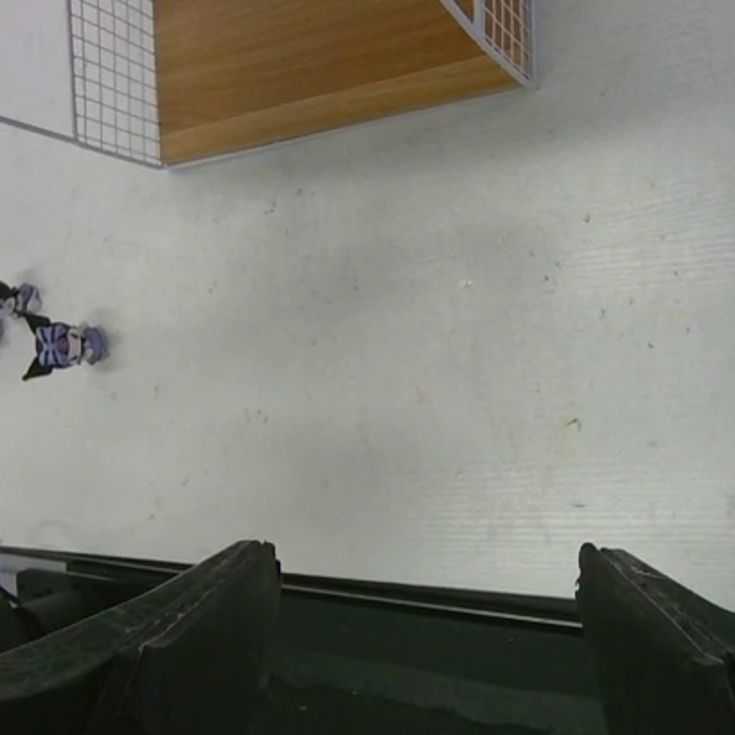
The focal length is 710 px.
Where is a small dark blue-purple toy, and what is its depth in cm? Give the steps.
Pixel: (65, 345)
Edges: (37, 347), (107, 350)
Apparent span = √((107 - 37)² + (350 - 347)²) = 70 px
Physical span ≈ 5.5 cm
Distance from the camera = focal length · physical span / apparent span = 710 · 5.5 / 70 = 55.8 cm
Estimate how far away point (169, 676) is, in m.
0.08
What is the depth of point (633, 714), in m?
0.09
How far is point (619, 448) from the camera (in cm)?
40.3
